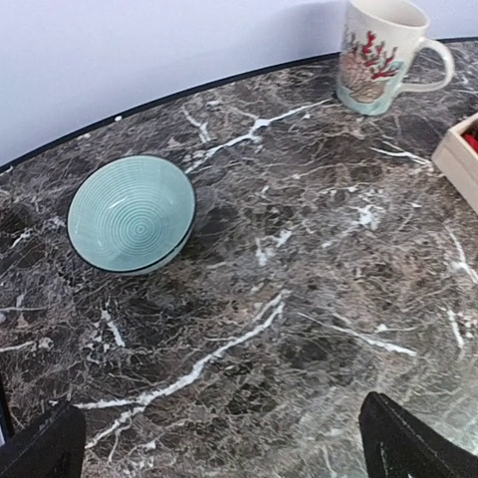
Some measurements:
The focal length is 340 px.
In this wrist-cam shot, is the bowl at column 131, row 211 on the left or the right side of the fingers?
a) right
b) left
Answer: b) left
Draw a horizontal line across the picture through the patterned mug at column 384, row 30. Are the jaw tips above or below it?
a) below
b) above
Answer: a) below
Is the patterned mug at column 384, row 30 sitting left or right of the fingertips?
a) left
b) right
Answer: b) right
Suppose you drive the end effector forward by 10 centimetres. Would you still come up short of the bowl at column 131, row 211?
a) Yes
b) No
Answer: a) Yes
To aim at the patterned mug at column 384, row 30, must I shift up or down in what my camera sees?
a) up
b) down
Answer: a) up
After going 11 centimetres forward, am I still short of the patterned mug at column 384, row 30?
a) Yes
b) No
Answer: a) Yes
